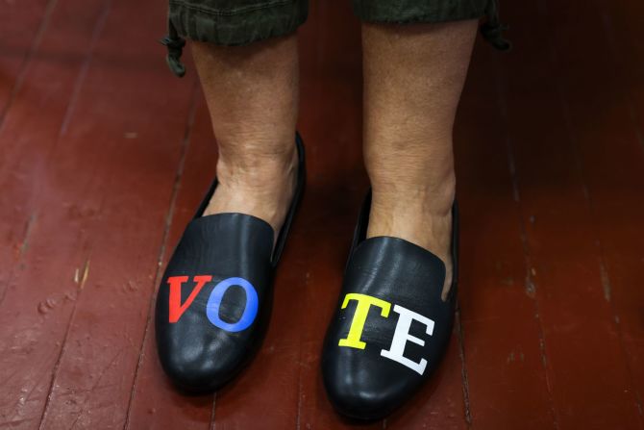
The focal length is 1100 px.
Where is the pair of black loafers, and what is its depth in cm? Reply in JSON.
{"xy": [358, 331], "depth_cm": 86.5}
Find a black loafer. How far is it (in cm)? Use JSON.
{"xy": [218, 292], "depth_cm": 88.9}
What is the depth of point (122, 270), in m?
0.982
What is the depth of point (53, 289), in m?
0.966
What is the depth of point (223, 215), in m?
0.926
